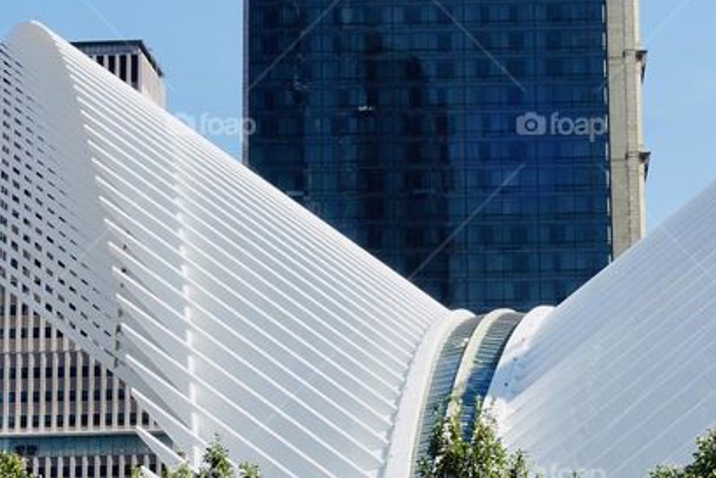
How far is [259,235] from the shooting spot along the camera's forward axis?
5258 cm

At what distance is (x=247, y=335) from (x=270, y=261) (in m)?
4.65

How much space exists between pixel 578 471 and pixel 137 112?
1868 cm

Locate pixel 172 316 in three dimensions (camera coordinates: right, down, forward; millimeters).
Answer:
(-3640, 1511, 46055)

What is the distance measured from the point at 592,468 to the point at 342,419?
20.8 feet

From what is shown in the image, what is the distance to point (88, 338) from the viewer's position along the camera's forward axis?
44.9 metres

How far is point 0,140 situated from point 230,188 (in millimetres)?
5350

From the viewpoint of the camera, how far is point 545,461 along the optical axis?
140ft

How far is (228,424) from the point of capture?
4320 cm

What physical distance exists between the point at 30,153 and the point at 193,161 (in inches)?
158

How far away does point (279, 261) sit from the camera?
170 feet

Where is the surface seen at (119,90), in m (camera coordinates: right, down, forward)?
(-5.81, -3.65, 57.17)

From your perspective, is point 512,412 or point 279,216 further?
point 279,216

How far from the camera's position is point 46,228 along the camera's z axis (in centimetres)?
4919

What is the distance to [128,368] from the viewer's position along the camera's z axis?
44.1 meters

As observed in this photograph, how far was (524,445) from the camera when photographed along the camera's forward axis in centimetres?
4351

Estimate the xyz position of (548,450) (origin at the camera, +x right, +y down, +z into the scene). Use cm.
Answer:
(353, 393, 4291)

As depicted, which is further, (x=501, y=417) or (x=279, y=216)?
(x=279, y=216)

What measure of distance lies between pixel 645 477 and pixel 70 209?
1510cm

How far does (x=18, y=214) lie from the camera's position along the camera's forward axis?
50.5 m
